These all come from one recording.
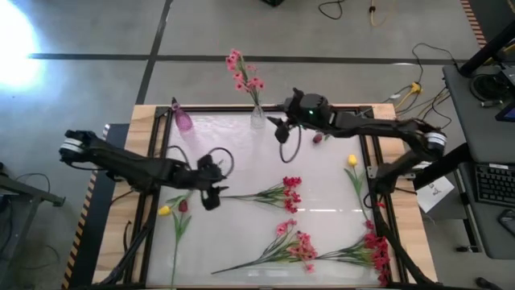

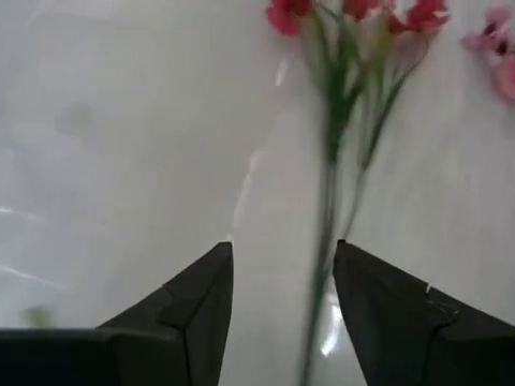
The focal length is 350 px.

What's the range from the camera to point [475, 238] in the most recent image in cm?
Approximately 21.9cm

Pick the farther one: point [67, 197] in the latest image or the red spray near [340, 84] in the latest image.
The red spray near [340, 84] in the latest image

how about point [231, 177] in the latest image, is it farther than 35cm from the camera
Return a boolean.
False

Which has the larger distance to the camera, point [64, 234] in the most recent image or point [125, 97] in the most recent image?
Point [125, 97] in the most recent image

